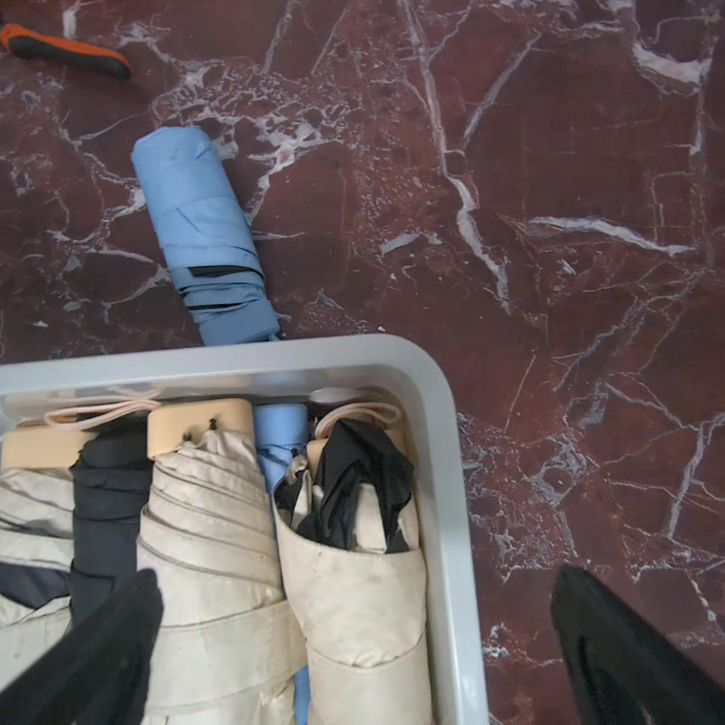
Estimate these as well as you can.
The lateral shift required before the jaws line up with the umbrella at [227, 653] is 5.8 cm left.
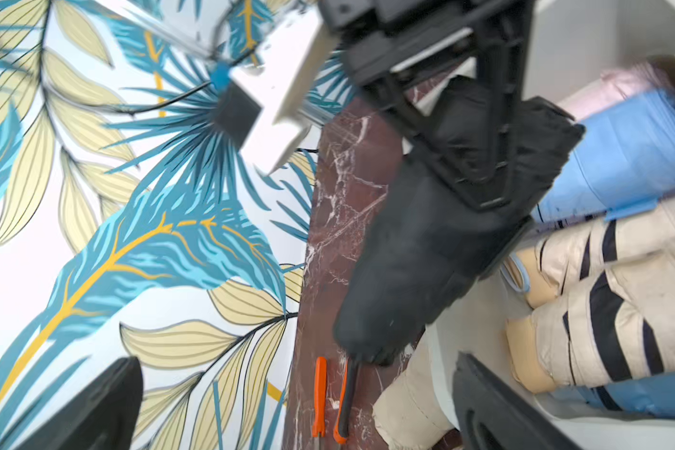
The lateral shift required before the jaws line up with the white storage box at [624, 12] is 26.5 cm right.
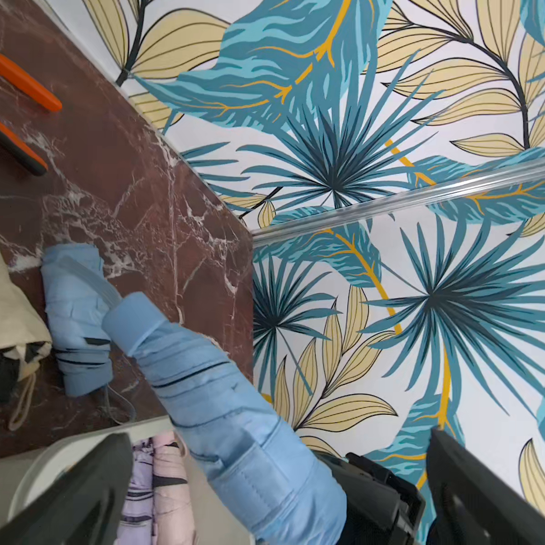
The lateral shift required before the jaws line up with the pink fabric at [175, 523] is 12.2 cm left.
